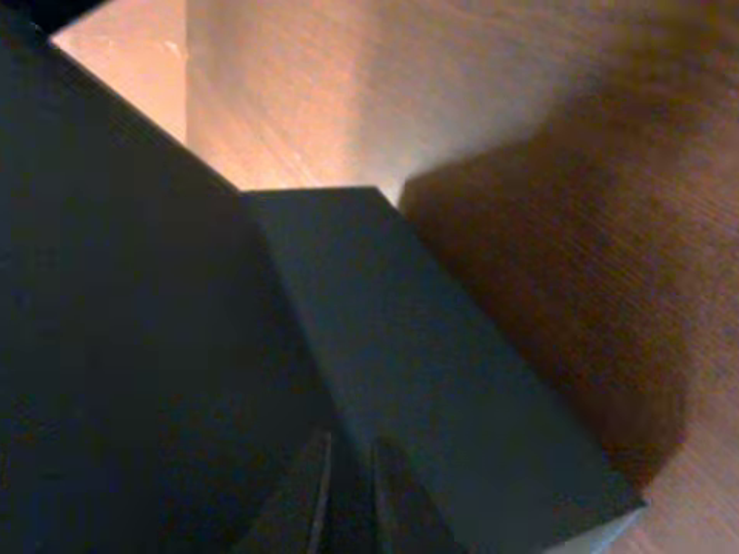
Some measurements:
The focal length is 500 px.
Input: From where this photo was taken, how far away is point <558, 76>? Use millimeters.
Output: approximately 187 mm
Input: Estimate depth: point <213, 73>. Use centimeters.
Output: approximately 66.1 cm
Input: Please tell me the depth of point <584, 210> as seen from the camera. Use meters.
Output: approximately 0.184 m
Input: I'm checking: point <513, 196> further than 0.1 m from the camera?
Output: yes
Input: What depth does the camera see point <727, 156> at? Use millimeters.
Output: approximately 142 mm
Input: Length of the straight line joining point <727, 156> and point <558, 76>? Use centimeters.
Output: approximately 6.8 cm
